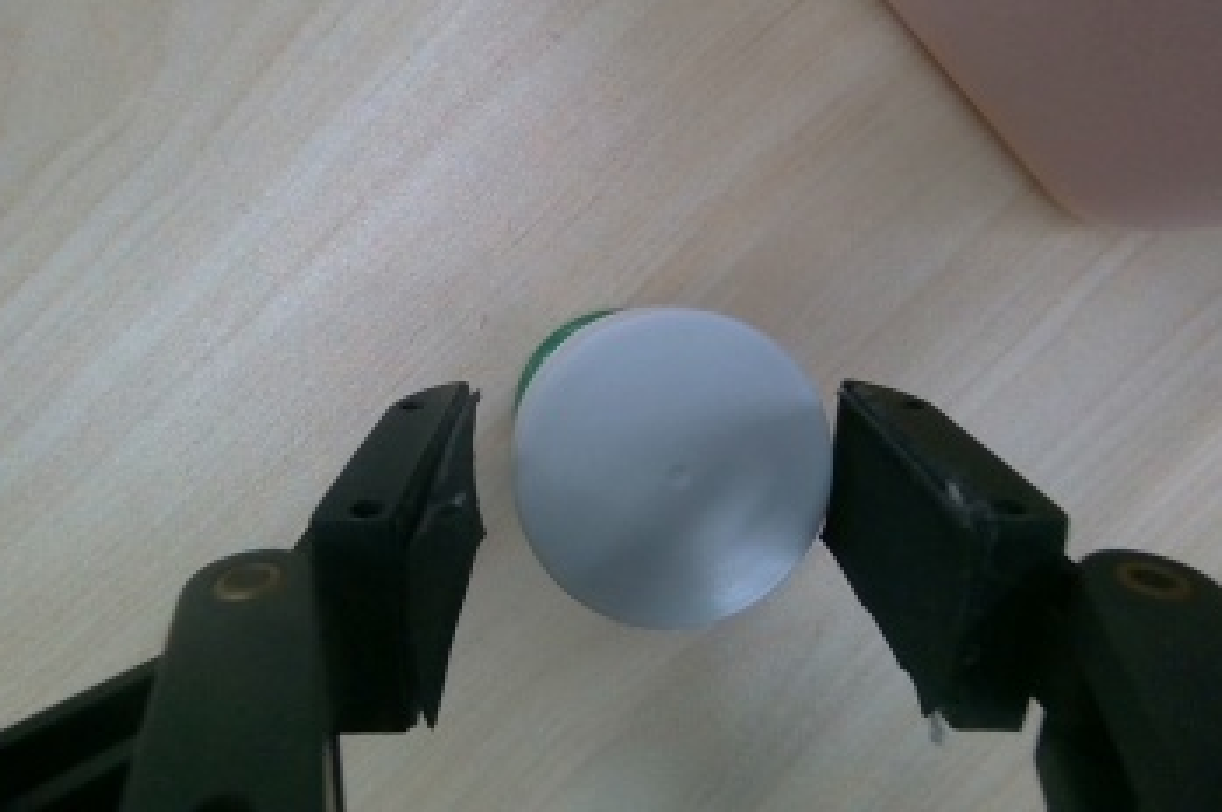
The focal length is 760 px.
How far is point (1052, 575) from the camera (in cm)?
7.0
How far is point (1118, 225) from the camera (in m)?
0.142
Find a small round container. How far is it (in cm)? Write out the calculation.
Location: (670, 421)
Edges: (674, 309), (674, 628)
Apparent size = 628 − 309 = 319 px
Physical size ≈ 3.9 cm
Depth = focal length × physical size ÷ apparent size = 760 × 3.9 ÷ 319 = 9.3 cm
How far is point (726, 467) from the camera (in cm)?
9.3
